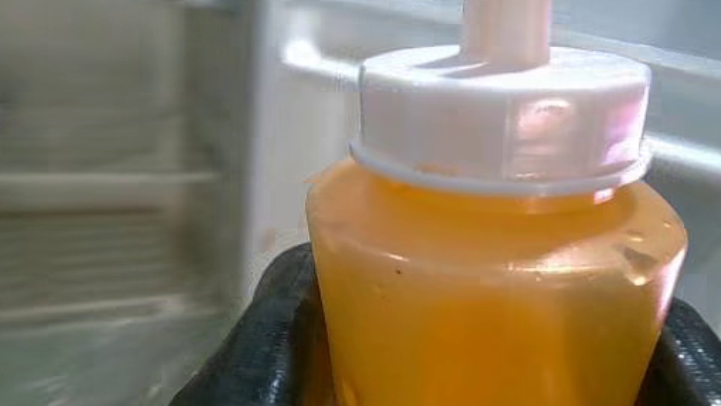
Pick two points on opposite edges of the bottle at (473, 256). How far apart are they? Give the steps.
True size ≈ 4.4 cm
Endpoints: (317, 273), (684, 235)
Size in the image = sqrt((684 - 317)^2 + (273 - 235)^2) = 369 px
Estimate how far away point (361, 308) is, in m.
0.064
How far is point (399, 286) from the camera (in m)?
0.060
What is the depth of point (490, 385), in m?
0.062
